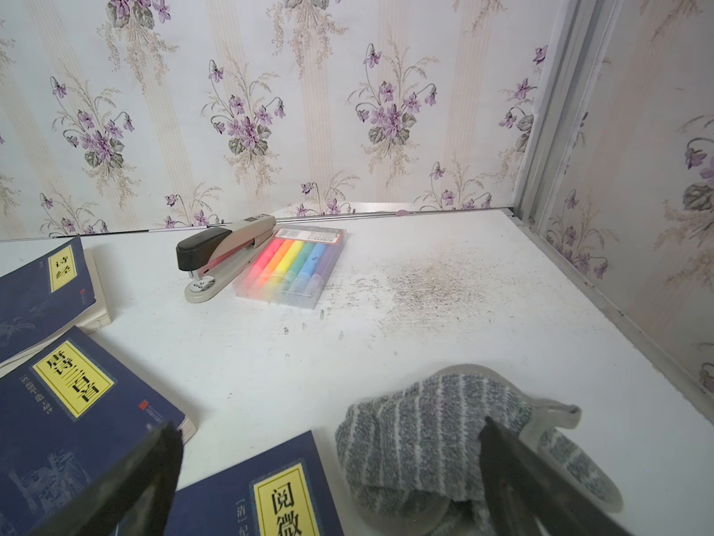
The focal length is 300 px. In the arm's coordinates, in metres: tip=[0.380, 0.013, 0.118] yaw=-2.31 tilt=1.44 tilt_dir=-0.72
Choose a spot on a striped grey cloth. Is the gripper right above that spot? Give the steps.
Striped grey cloth: pixel (416, 431)
Spot straight below the gripper: below the picture
Gap right in the picture: about 0.049 m
Gap up in the picture: about 0.043 m
Picture right, in the arm's axes = (cos(yaw), sin(yaw)) = (cos(-2.31), sin(-2.31)) = (-0.674, -0.739)
Picture up, in the arm's axes = (-sin(yaw), cos(yaw)) = (0.739, -0.674)
Move = gap right * picture right + gap up * picture up = 0.049 * (-0.674, -0.739) + 0.043 * (0.739, -0.674) = (-0.001, -0.065) m
Goal = tip + move = (0.380, 0.013) + (-0.001, -0.065) = (0.379, -0.052) m
Distance to move = sqrt((-0.001)^2 + (-0.065)^2) = 0.065 m
Lined up (within 0.02 m)? 0.065 >= 0.02, so no
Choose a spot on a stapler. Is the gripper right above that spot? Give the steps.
Stapler: pixel (217, 253)
Spot straight below the gripper: below the picture
Gap right in the picture: about -0.127 m
Gap up in the picture: about 0.247 m
Picture right, in the arm's axes = (cos(yaw), sin(yaw)) = (cos(-2.31), sin(-2.31)) = (-0.674, -0.739)
Picture up, in the arm's axes = (-sin(yaw), cos(yaw)) = (0.739, -0.674)
Move = gap right * picture right + gap up * picture up = -0.127 * (-0.674, -0.739) + 0.247 * (0.739, -0.674) = (0.268, -0.073) m
Goal = tip + move = (0.380, 0.013) + (0.268, -0.073) = (0.648, -0.060) m
Distance to move = sqrt(0.268^2 + (-0.073)^2) = 0.278 m
Lined up (within 0.02 m)? 0.278 >= 0.02, so no
